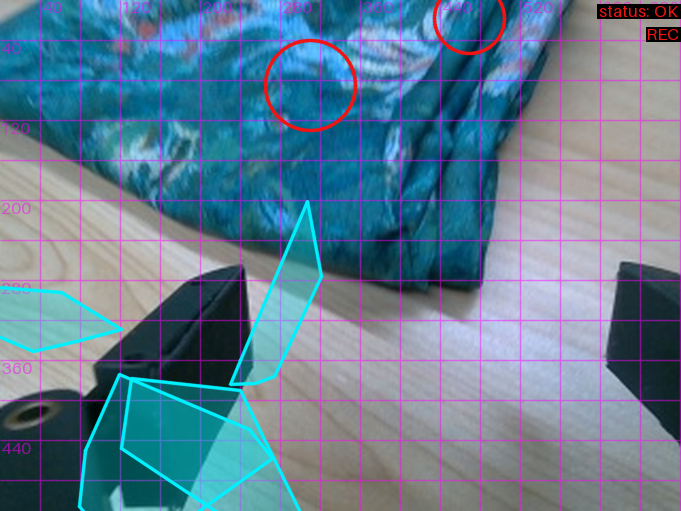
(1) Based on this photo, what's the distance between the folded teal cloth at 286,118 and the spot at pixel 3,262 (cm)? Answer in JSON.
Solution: {"answer_cm": 10.4}
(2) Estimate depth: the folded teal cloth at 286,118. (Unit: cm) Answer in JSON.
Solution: {"answer_cm": 17.0}
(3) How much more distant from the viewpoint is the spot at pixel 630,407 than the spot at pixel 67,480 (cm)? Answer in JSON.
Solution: {"answer_cm": 6.6}
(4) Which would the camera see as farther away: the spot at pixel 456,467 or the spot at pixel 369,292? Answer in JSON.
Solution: {"answer": "spot at pixel 369,292"}
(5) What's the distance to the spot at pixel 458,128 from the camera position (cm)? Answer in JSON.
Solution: {"answer_cm": 14.5}
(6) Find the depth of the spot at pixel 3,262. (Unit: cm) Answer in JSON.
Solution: {"answer_cm": 16.1}
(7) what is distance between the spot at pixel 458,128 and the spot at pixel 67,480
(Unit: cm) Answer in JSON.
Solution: {"answer_cm": 13.2}
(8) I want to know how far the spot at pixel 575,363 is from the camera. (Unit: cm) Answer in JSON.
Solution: {"answer_cm": 12.4}
